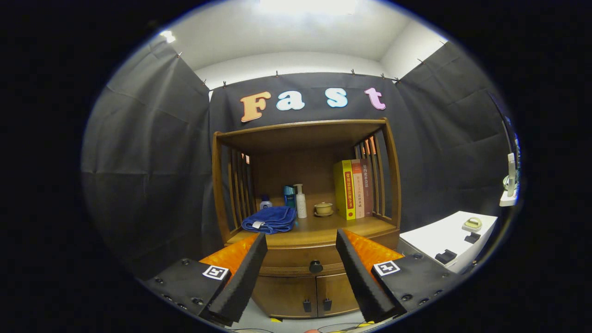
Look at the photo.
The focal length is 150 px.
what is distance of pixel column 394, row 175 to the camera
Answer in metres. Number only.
0.417

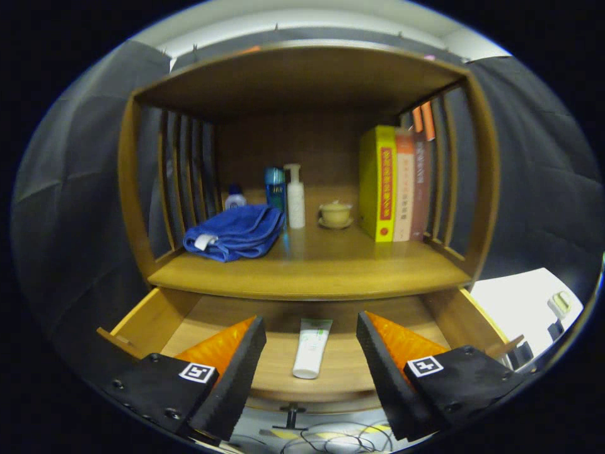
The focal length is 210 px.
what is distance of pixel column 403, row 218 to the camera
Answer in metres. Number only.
0.408

